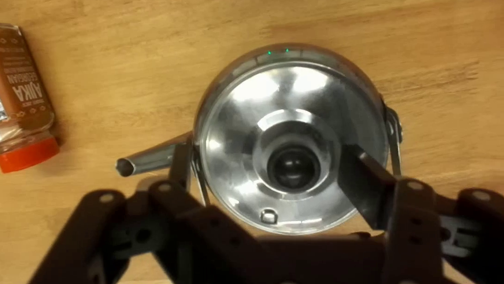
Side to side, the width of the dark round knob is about 23 mm.
